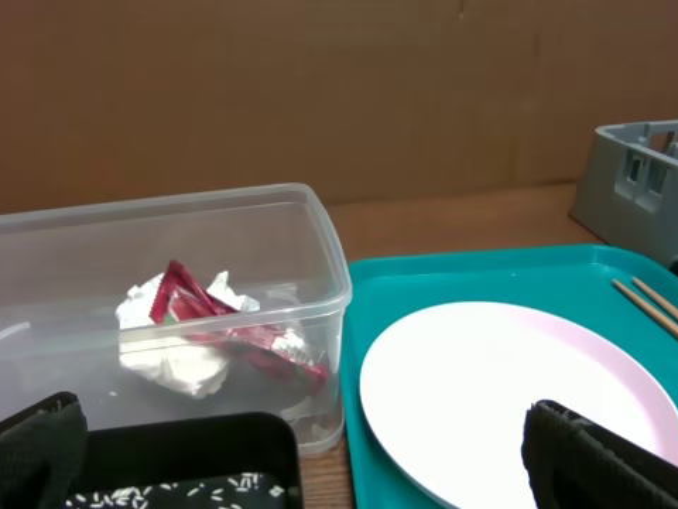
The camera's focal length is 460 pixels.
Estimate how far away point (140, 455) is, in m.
0.259
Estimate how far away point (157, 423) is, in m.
0.257
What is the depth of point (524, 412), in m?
0.293
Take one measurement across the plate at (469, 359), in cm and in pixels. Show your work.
True size ≈ 18.3 cm
Edges: (362, 405), (674, 405)
Size in the image = 674 - 362 = 312 px
